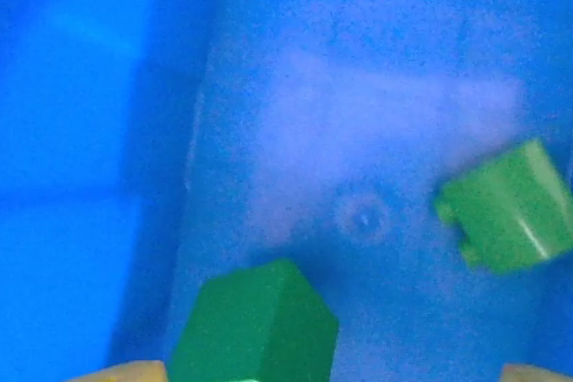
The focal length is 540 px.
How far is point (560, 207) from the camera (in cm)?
14.5
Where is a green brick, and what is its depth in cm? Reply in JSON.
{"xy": [252, 356], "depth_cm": 13.4}
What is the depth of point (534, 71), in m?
0.17
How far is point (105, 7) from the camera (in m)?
0.12
